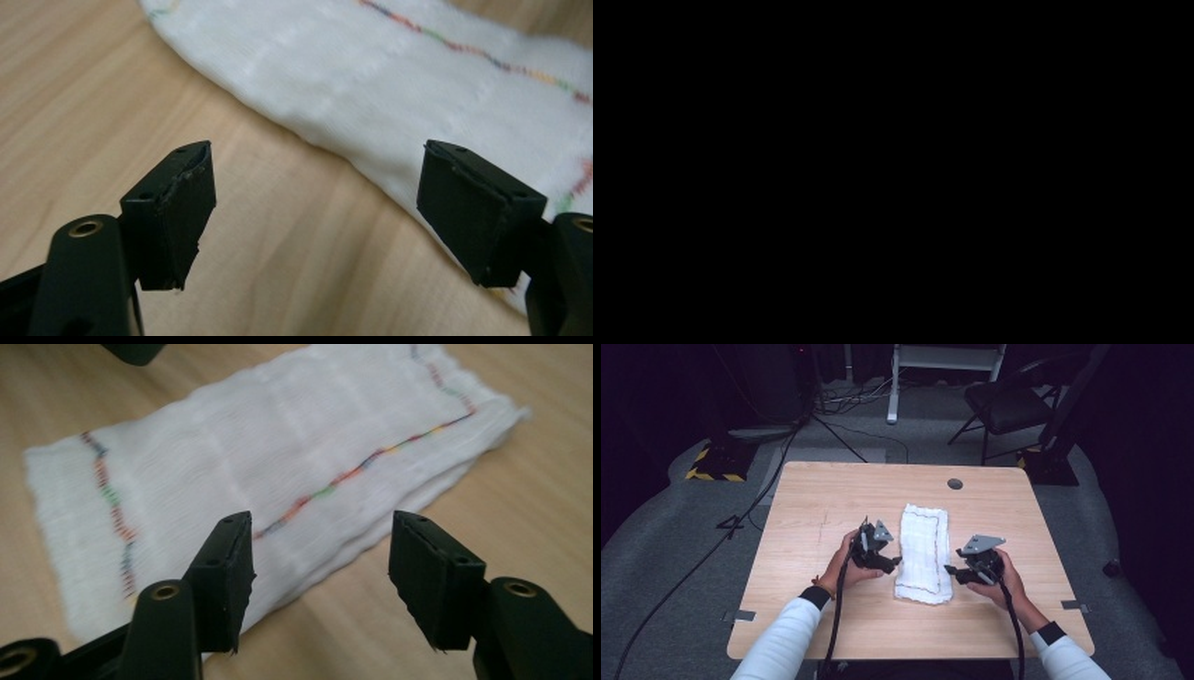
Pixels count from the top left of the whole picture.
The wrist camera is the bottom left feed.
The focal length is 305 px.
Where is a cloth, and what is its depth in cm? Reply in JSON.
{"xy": [280, 449], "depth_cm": 16.9}
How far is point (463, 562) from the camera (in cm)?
7.1
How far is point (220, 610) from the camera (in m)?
0.070
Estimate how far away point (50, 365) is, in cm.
19.5
